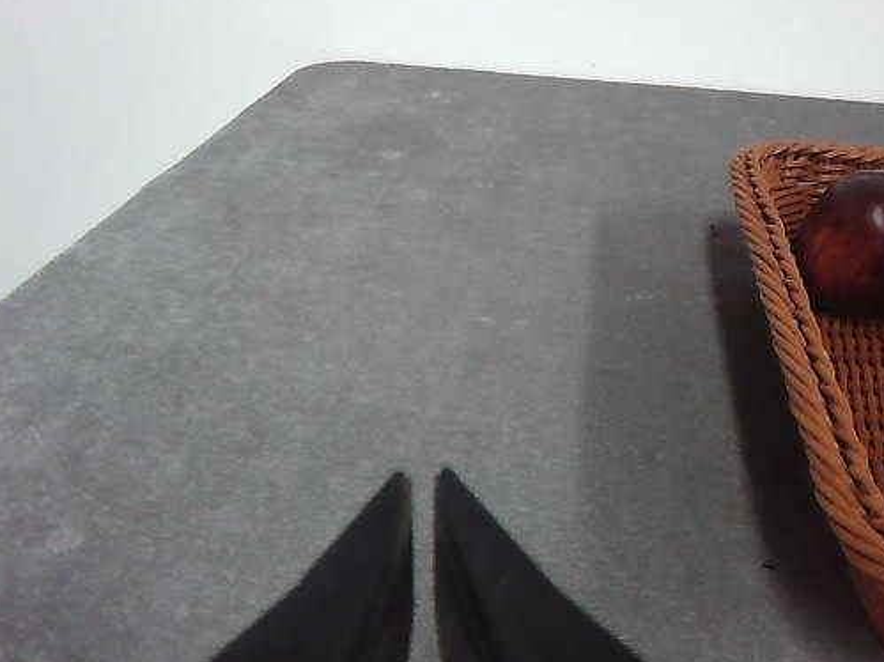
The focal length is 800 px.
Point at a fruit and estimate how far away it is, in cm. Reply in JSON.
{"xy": [877, 234], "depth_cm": 33.5}
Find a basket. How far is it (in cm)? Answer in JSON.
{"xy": [881, 388], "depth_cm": 32.3}
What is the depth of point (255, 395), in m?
0.325
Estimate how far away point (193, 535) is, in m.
0.262
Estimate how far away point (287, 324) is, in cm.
37.0
